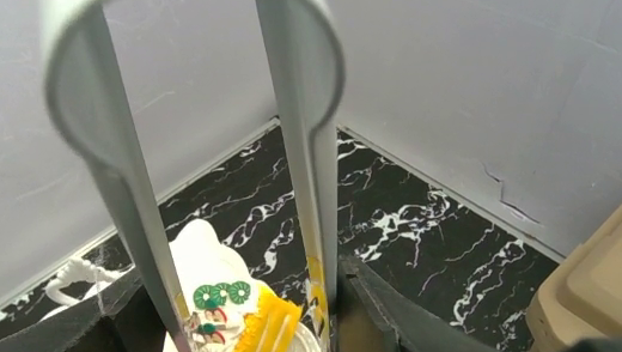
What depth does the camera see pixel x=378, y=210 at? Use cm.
Close to 68.1 cm.
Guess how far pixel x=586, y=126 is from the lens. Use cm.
Its depth is about 55.1 cm.
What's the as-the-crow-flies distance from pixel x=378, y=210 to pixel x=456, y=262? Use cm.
They're about 11.9 cm apart.
